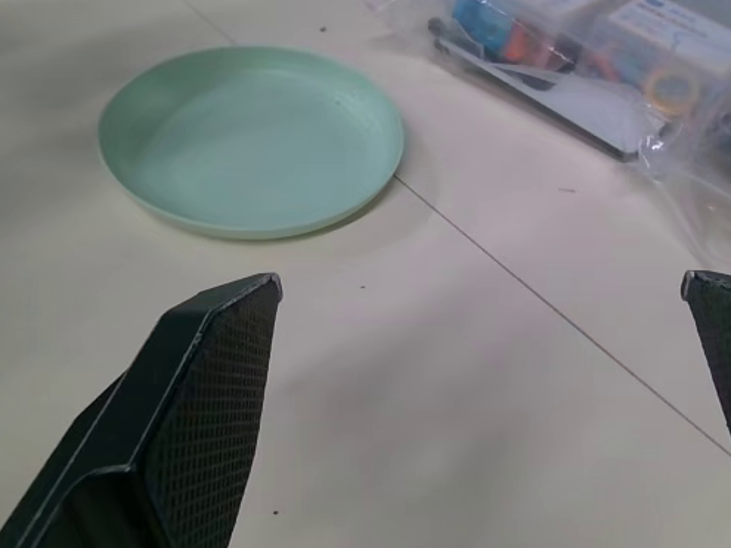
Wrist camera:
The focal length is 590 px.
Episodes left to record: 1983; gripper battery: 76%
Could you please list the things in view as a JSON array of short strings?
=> ["plate", "clear plastic bag with assorted items inside", "two dark gripper fingers", "pale tabletop"]
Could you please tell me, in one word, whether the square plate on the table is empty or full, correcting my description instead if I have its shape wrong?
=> Round
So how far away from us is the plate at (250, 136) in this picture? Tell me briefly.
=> The plate at (250, 136) lies at roughly 39.8 cm from the camera.
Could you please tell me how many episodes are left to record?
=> 1983 episodes
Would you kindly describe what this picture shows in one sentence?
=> A robot gripper's two dark, textured fingers are held over a pale surface with a round light green plate and a clear plastic bag of assorted items on it.
